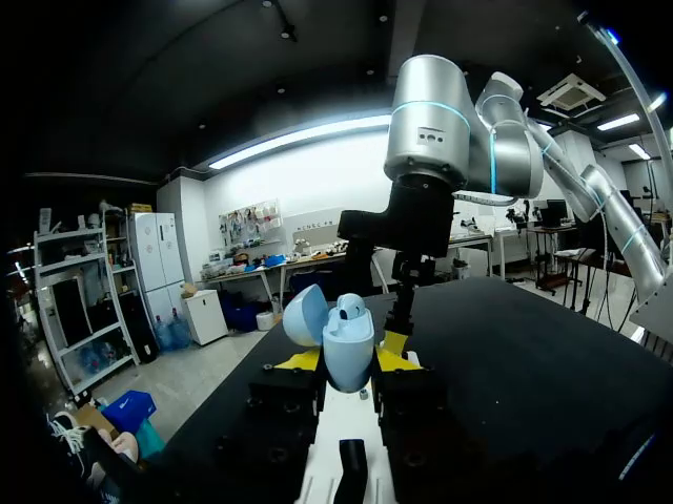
Operator: What's the camera depth reading for the point at (x=215, y=106), in meters? A rough figure will do. Tell me briefly.
Robot: The camera is 2.1 m from the point at (x=215, y=106).
Operator: In this picture, how far from the camera is the case near (x=347, y=344), in meters? A rough figure will do. Tell me briefly.
Robot: Around 0.1 m.
Operator: Camera distance of the point at (x=327, y=240), in meters? A rough figure will do. Tell me briefly.
Robot: Estimated at 3.1 m.
Operator: Please report the distance between the lens and the lid near (x=305, y=316). In meters, please. A rough figure will do. Tell me briefly.
Robot: It's roughly 0.1 m from the lens.
